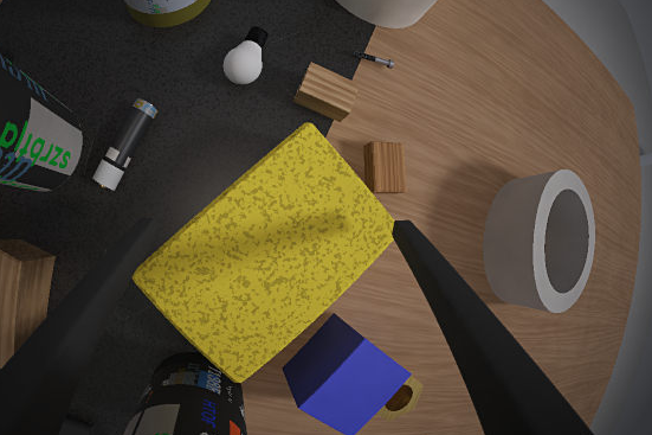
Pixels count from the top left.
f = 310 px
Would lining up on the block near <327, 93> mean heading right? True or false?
True.

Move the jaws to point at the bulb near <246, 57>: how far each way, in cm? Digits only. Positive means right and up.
(-1.5, 6.6)

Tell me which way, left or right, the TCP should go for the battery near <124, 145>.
left

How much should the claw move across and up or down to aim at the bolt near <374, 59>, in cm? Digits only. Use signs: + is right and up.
(6.4, 6.7)

